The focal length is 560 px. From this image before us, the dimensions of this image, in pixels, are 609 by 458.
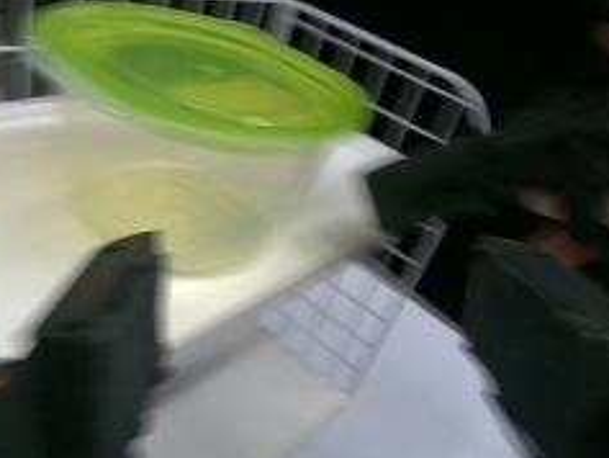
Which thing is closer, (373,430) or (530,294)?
(530,294)

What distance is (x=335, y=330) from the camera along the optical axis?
0.496 m

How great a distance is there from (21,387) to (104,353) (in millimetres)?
10

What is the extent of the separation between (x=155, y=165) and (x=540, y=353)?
11.8cm

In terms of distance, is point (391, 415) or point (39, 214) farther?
point (391, 415)

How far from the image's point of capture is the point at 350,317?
52.1cm

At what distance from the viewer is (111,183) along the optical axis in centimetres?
17.0

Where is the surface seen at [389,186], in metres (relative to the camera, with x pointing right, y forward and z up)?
(0.029, 0.198, 0.015)

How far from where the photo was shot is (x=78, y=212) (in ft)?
0.641

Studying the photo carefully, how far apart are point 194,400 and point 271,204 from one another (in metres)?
0.237

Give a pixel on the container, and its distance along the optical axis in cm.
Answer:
[204,129], 15.2 cm

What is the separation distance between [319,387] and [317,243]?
0.721ft

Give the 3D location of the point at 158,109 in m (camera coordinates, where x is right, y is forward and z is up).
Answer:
(-0.040, 0.151, 0.032)

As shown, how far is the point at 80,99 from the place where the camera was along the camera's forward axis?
0.159 metres

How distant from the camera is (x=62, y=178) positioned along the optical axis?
0.701 ft

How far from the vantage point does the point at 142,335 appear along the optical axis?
83mm

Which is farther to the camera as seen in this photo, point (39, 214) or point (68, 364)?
point (39, 214)

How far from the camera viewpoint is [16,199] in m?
0.195
